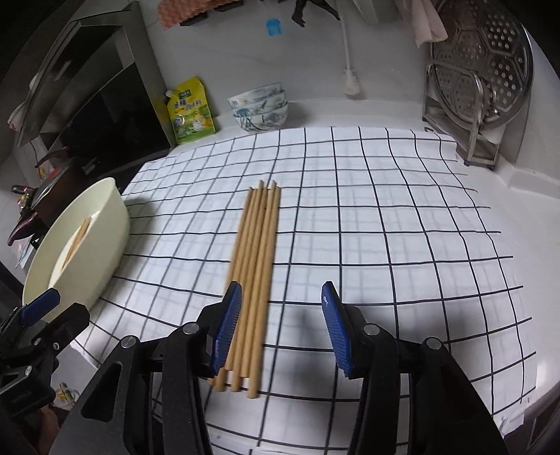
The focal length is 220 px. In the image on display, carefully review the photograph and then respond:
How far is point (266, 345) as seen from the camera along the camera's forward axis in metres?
0.154

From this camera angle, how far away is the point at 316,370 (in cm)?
13.5

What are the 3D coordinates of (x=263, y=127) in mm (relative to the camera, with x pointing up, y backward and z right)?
(219, -380, -34)

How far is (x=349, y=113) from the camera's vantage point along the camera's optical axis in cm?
43.2

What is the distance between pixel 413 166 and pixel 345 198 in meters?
0.135

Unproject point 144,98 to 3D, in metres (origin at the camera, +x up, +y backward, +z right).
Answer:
(0.363, -0.382, -0.353)

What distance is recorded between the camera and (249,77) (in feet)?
1.336

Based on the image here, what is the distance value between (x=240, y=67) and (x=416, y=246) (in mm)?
520

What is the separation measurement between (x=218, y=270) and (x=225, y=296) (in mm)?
115

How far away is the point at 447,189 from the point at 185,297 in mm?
343

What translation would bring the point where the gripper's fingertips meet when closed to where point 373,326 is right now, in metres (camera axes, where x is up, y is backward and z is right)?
(0.001, 0.052, 0.036)

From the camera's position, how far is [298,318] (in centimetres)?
16.6

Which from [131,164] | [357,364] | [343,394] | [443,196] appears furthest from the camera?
[131,164]

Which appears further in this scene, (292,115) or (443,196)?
(292,115)

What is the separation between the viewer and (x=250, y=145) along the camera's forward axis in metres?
0.367

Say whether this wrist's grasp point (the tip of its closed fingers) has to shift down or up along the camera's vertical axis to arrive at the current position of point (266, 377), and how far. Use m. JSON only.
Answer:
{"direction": "down", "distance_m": 0.067}

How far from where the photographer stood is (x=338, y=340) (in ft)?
0.262

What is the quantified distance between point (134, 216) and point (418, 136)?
1.661ft

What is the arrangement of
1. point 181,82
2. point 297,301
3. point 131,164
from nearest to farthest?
point 297,301, point 181,82, point 131,164

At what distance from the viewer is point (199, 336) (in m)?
0.072

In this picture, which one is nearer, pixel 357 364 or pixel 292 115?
pixel 357 364

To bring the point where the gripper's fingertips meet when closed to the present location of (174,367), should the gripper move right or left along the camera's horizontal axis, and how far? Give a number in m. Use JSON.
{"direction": "left", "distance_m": 0.036}

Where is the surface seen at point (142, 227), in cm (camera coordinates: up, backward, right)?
(1.9, -29.2, -22.2)

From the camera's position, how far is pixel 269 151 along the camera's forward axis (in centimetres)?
35.0

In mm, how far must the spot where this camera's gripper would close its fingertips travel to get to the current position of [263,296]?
55

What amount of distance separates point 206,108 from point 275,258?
0.478 metres

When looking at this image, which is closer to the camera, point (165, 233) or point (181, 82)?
point (165, 233)
